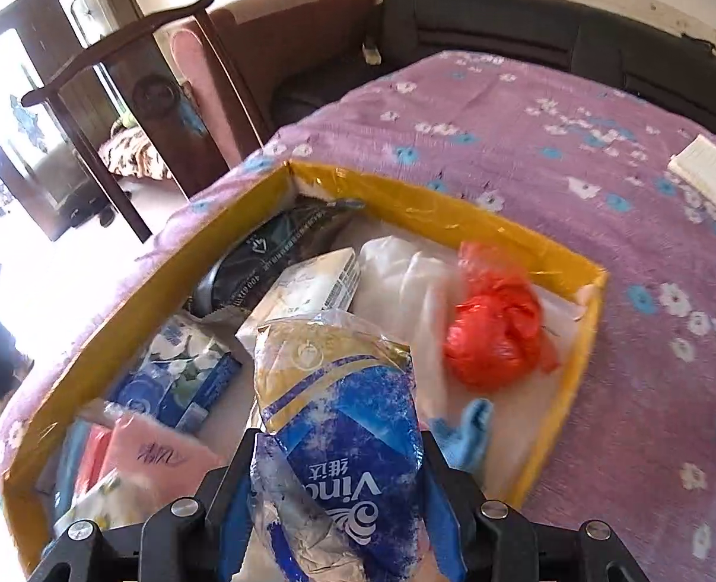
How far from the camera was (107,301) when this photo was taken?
255mm

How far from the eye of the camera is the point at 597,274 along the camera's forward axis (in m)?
0.157

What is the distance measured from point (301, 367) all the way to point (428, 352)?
0.079 meters

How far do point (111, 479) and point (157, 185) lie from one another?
2.476 meters

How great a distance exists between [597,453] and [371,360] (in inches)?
5.22

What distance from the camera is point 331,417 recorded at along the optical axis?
0.096m

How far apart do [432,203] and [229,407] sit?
164mm

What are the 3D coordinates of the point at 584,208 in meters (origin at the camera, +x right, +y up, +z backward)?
(0.175, 0.070, -0.239)

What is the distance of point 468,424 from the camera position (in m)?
0.127

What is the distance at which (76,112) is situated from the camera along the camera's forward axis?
192.9 centimetres

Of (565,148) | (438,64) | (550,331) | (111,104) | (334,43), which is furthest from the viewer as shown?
(111,104)

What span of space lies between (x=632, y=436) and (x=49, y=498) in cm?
36.0

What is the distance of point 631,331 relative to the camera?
175mm

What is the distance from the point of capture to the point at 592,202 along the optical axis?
242 millimetres

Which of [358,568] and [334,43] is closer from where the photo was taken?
[358,568]

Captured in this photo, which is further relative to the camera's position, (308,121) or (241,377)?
(308,121)

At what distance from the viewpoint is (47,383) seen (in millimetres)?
208

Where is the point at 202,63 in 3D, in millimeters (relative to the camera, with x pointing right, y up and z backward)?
(-493, 785, -966)

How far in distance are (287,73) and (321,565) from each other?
1.475 metres

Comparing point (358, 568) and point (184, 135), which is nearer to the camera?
point (358, 568)

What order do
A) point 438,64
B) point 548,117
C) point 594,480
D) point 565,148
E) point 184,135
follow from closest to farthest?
point 594,480 → point 565,148 → point 548,117 → point 438,64 → point 184,135

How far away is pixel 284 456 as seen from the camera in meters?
0.094

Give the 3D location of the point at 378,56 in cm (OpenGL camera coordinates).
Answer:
(10.1, 101.1, -132.4)
